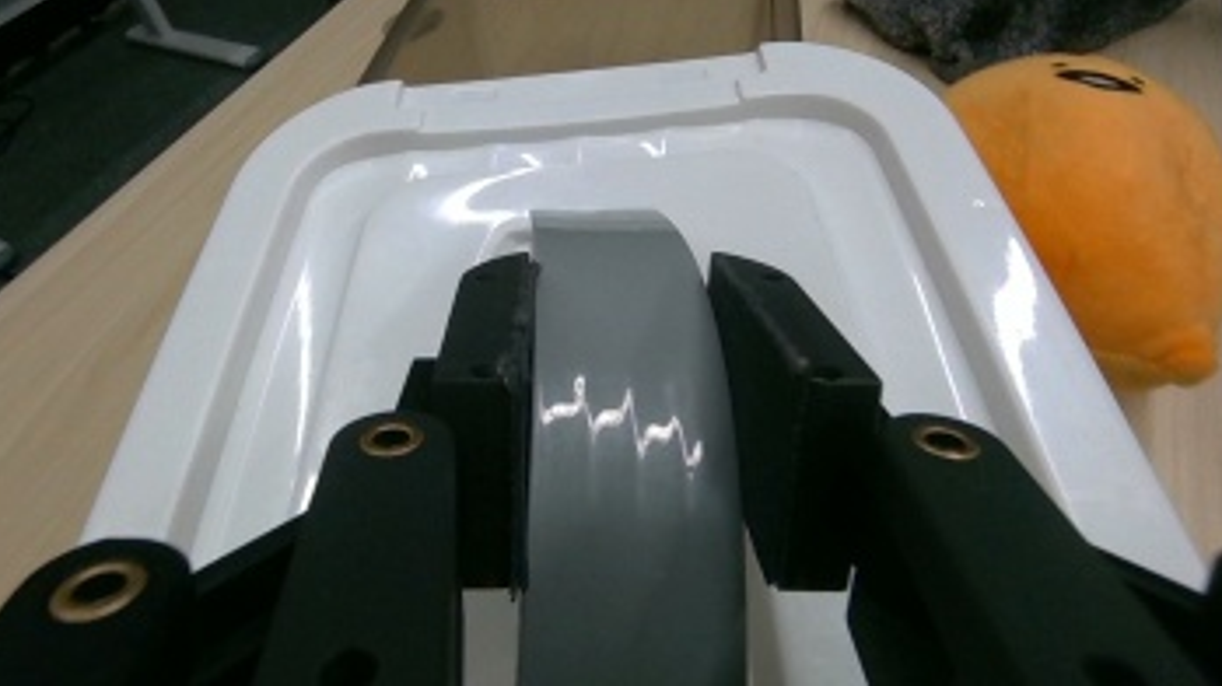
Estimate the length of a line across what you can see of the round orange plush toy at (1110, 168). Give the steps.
Actual span ≈ 12.2 cm
Endpoints: (1046, 56), (1217, 353)
Apparent span = √((1217 - 1046)² + (353 - 56)²) = 343 px
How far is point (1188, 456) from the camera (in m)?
0.278
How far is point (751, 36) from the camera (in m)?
0.363
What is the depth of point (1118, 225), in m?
0.243
